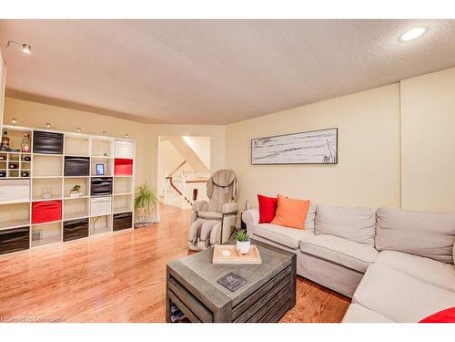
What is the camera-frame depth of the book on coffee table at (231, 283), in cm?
126.0
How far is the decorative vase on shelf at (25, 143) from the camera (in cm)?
273.2
